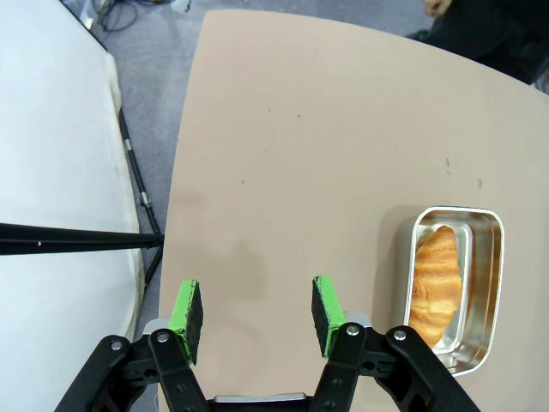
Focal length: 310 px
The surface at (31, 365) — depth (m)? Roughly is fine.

0.47 metres.

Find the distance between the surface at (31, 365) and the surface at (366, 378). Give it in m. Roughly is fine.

Approximately 0.65 metres.

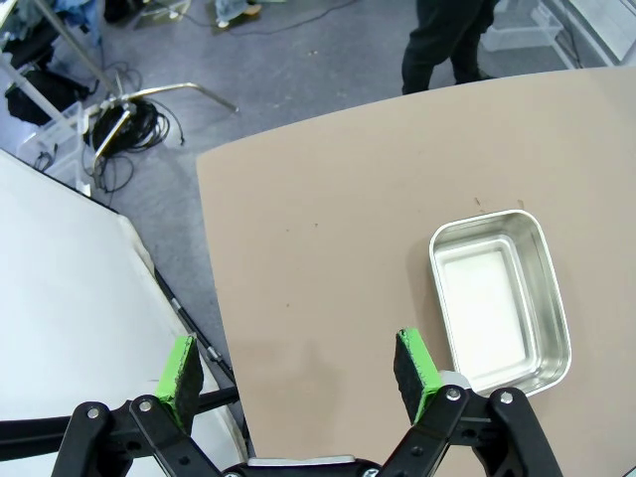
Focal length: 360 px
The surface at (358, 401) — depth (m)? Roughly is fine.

0.35 metres.

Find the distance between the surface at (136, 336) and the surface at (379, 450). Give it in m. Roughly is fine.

Approximately 0.87 metres.

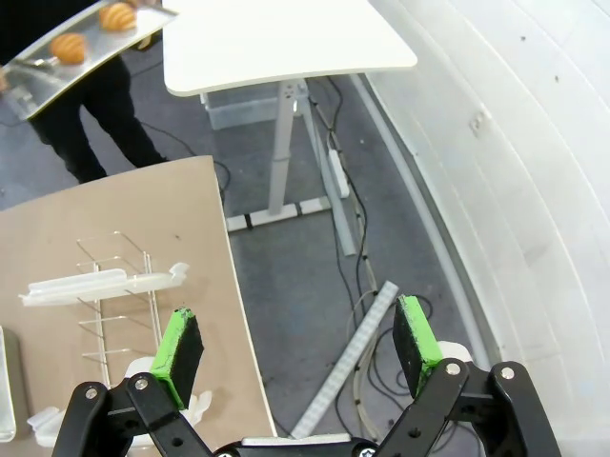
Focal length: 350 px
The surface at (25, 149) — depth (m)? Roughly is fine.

1.63 metres.

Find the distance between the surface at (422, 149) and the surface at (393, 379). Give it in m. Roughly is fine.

Approximately 1.01 metres.

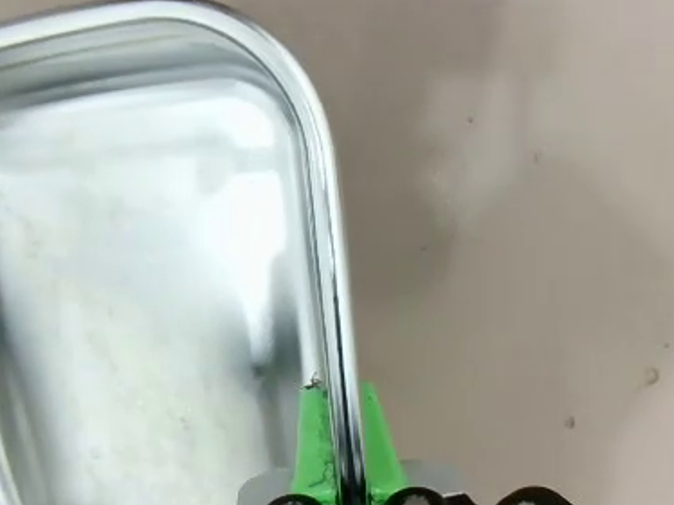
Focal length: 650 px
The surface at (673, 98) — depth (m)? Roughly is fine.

0.14 metres.

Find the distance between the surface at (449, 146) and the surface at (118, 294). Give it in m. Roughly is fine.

Approximately 0.09 metres.

